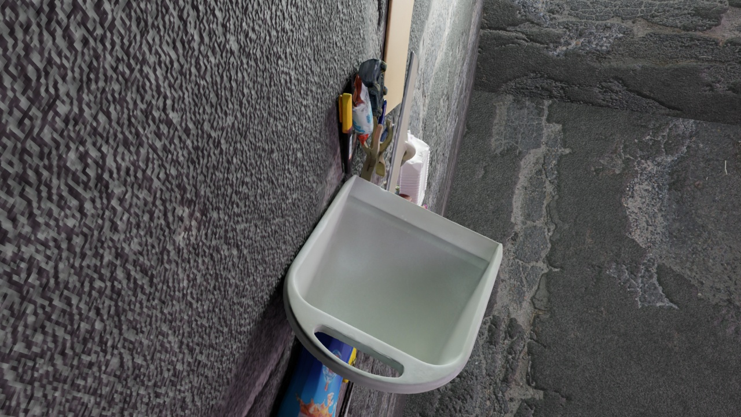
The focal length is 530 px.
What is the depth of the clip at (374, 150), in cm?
75.4
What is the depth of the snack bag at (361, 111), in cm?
67.1
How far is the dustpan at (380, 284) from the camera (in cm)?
58.1
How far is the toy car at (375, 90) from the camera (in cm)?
69.4
